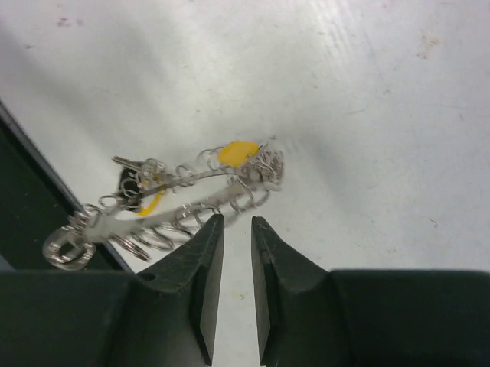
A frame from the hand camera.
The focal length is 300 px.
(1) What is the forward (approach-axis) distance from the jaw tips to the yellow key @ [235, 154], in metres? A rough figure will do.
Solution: 0.11
